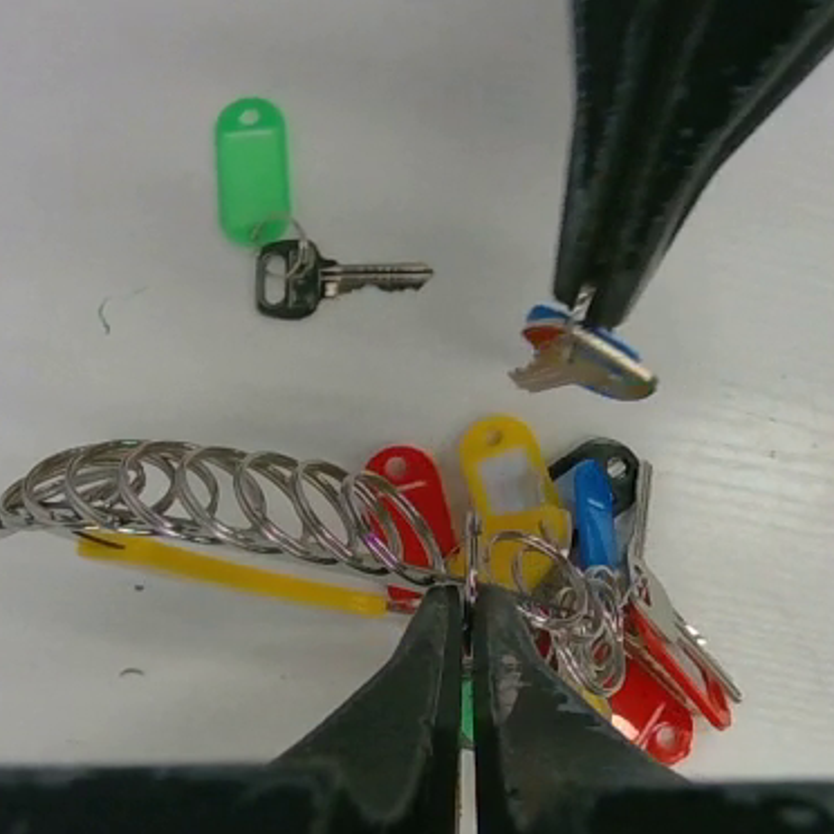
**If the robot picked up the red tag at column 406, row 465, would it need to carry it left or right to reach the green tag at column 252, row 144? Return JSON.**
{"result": "left"}

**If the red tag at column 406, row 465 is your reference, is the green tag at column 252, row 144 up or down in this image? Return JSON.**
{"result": "up"}

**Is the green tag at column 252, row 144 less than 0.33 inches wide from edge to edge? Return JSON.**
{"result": false}

